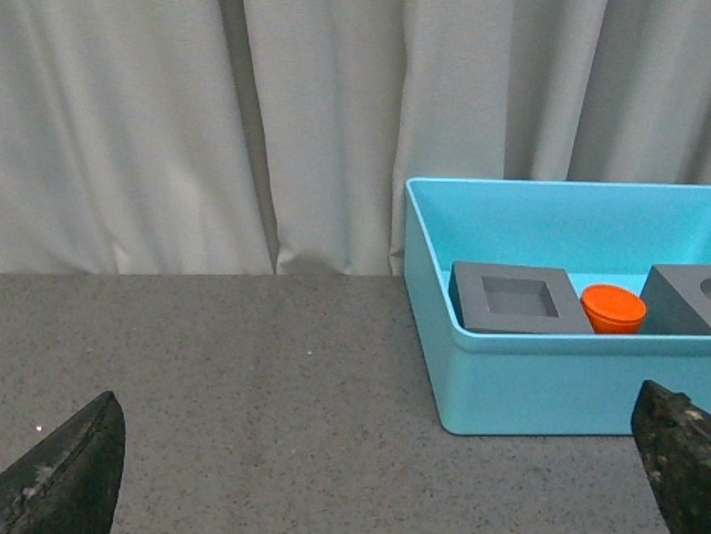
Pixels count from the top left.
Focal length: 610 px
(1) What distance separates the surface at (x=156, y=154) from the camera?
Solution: about 0.561 metres
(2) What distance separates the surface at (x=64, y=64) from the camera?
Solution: about 0.502 metres
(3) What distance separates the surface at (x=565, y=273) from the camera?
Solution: about 0.502 metres
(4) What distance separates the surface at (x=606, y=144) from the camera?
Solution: about 0.621 metres
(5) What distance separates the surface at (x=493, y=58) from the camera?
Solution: about 0.533 metres
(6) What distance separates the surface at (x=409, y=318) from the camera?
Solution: about 0.581 metres
